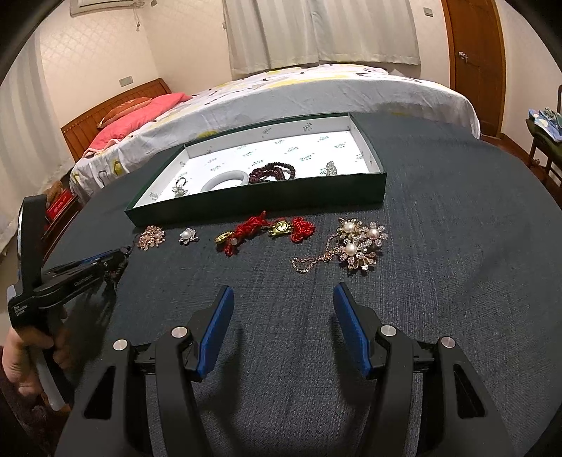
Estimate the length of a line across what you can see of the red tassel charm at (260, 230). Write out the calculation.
Real span ≈ 8.8 cm
Endpoints: (214, 240), (308, 221)
Span in the image = sqrt((308 - 214)^2 + (240 - 221)^2) = 96 px
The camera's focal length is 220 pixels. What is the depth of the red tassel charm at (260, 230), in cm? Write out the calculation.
Distance from the camera = focal length * real span / span in the image = 220 * 8.8 / 96 = 20.2 cm
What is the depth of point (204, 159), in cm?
37.0
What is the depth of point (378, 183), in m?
0.180
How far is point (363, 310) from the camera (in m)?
0.089
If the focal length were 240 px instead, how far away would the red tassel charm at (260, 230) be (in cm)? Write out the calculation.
Distance from the camera = focal length * real span / span in the image = 240 * 8.8 / 96 = 22.0 cm
